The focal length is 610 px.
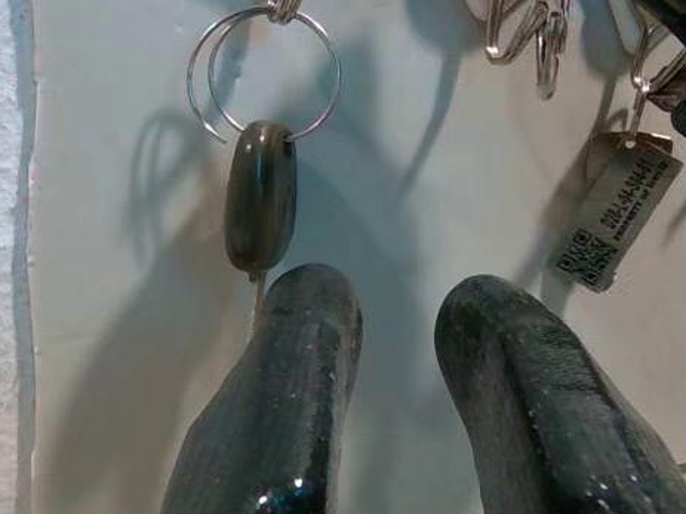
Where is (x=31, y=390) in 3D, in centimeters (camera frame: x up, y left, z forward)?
(-3.3, 7.6, 14.9)

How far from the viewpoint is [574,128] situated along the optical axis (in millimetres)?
193

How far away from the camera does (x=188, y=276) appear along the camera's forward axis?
0.155 meters

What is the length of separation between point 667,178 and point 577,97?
40mm

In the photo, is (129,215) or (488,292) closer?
(488,292)

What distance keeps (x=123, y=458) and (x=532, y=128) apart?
153 millimetres

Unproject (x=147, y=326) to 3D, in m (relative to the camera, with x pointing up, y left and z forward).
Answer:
(-0.018, 0.050, 0.155)

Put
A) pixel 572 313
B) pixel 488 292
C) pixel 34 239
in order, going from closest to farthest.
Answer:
pixel 488 292 < pixel 34 239 < pixel 572 313

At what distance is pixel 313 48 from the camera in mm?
150

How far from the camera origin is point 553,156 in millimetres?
192

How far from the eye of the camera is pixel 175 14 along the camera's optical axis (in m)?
0.136

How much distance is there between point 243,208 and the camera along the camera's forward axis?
0.466 feet

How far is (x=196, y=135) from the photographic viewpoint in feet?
0.476

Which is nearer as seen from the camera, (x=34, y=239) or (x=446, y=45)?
(x=34, y=239)

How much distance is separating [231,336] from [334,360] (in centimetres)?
9.6

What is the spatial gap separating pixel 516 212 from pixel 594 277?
0.134 ft

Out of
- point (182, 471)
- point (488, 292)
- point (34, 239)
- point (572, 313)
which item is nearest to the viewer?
point (182, 471)

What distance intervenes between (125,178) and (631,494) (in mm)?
123

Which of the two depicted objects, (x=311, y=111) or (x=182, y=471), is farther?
(x=311, y=111)

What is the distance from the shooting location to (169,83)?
5.50 inches

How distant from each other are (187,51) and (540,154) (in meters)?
0.112

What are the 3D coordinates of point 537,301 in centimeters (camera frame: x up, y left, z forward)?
(-0.7, -2.9, 8.9)

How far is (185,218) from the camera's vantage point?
15.0cm
